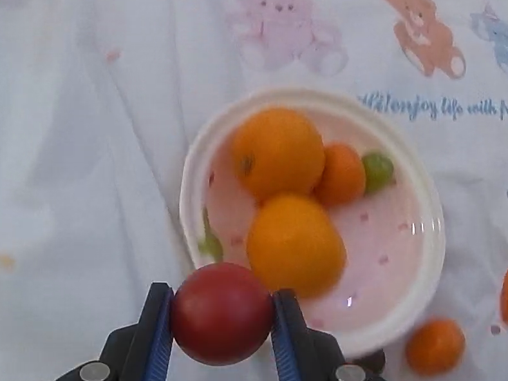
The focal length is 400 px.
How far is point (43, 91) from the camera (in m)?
0.25
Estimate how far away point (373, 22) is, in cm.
35.8
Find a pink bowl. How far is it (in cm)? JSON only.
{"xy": [391, 231], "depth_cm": 28.6}
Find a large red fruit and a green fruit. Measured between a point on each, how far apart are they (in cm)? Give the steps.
Large red fruit: at (223, 312), depth ≈ 10.4 cm
Green fruit: at (377, 164), depth ≈ 27.9 cm
Difference in the image plane ≈ 12.9 cm
Depth difference = 27.9 − 10.4 = 17.5 cm
Total distance = √(difference in the image plane² + depth difference²) = √(12.9² + 17.5²) = 21.7 cm
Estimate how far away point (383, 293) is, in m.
0.26
